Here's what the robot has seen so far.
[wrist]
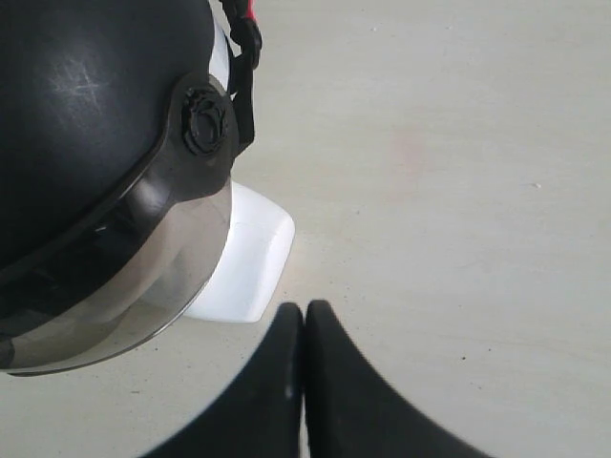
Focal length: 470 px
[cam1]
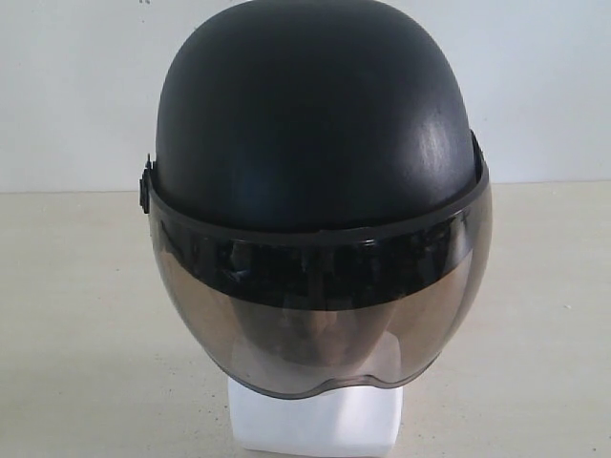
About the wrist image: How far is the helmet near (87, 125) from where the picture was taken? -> 18.5 cm
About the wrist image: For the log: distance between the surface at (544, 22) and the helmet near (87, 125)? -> 58.1 cm
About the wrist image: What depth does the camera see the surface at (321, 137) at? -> 57.9 cm
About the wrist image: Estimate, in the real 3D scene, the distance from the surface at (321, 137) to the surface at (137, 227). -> 39.4 cm
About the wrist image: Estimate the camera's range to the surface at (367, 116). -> 57.8 cm
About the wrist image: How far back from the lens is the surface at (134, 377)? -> 49.9 cm
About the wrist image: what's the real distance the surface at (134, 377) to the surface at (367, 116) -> 39.5 cm
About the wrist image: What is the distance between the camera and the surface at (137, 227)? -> 20.9 cm
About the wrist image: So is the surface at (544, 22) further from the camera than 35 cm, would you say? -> yes
